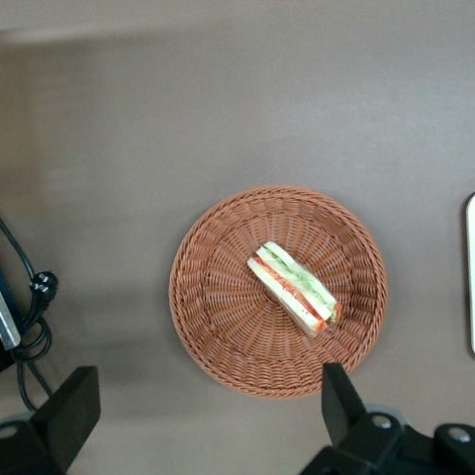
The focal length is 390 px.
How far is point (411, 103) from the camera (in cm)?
54.0
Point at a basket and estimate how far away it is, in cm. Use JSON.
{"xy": [228, 296], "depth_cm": 56.1}
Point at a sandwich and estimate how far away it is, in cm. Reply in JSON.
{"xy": [295, 288], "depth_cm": 47.9}
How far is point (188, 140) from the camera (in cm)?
54.9
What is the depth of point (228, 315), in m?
0.564
